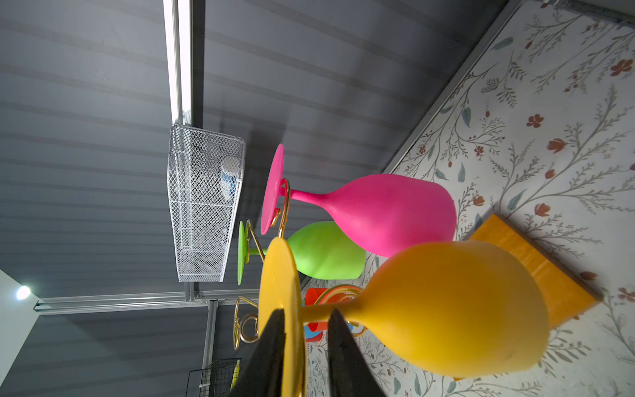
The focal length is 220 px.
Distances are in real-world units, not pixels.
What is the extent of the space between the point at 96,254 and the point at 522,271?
0.901 metres

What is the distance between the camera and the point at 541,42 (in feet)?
0.954

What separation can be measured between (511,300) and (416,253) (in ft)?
0.172

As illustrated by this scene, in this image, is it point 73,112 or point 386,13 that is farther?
point 73,112

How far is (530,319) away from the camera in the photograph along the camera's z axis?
127 mm

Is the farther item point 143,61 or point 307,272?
point 143,61

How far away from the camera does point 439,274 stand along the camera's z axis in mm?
127

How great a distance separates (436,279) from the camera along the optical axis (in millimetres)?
125

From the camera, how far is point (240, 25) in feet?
1.036

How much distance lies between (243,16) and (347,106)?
22.0 cm

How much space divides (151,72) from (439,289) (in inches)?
17.14

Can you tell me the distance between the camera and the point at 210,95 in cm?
37.8

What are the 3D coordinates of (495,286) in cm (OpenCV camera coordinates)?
(10.7, 4.9, 12.5)

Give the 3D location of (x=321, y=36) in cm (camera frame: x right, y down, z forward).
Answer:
(2.4, -22.6, 34.2)

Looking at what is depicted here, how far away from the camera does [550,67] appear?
0.280 m

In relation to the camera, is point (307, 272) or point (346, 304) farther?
point (307, 272)

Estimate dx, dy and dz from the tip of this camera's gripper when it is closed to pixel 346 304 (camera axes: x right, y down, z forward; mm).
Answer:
(24, 9, 32)

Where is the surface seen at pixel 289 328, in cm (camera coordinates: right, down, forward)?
(-0.6, 4.9, 8.6)

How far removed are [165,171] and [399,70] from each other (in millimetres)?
499

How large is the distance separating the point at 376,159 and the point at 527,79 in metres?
0.290

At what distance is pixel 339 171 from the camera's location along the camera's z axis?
56.5cm

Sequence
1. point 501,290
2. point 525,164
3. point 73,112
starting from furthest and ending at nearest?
point 73,112 → point 525,164 → point 501,290

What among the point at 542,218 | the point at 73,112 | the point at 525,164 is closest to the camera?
the point at 542,218

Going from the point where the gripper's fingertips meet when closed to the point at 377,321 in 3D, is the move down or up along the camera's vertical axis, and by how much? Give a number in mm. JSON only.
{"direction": "down", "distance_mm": 18}

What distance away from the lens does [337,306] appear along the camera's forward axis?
120 millimetres

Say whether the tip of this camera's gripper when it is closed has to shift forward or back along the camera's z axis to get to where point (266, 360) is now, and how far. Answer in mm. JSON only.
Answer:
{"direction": "back", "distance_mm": 28}

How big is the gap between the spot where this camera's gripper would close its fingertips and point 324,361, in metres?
0.805
